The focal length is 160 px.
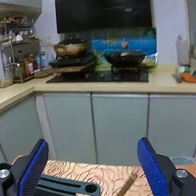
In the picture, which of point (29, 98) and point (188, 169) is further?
point (29, 98)

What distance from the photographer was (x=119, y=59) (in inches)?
42.36

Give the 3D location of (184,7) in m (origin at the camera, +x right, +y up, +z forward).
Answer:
(0.787, 0.816, 1.159)

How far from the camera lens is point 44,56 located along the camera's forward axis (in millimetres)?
1573

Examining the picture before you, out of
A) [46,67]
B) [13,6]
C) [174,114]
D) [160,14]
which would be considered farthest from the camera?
[46,67]

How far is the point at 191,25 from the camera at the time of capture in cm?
111.3

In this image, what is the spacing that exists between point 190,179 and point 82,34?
1.571 meters

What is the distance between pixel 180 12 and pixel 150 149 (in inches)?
60.07

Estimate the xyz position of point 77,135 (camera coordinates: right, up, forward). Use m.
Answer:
(-0.153, -0.277, 1.199)

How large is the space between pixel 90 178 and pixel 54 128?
2.822 feet

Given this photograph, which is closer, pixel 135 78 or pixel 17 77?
pixel 135 78

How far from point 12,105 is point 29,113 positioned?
192 millimetres

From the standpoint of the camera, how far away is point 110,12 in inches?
49.22

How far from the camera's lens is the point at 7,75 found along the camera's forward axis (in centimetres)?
130.7

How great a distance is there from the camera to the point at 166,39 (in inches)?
51.65

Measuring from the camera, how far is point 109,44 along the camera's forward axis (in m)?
1.462

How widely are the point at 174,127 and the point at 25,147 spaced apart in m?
1.033

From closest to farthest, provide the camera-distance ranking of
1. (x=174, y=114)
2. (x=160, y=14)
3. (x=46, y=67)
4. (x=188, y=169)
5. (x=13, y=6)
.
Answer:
(x=188, y=169) < (x=174, y=114) < (x=13, y=6) < (x=160, y=14) < (x=46, y=67)

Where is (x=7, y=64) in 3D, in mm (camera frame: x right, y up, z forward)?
(-791, 302, 1264)

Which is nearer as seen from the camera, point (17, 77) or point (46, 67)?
point (17, 77)

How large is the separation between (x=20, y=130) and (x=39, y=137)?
24.1 centimetres

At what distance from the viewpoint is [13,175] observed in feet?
0.240

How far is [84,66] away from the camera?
1221mm
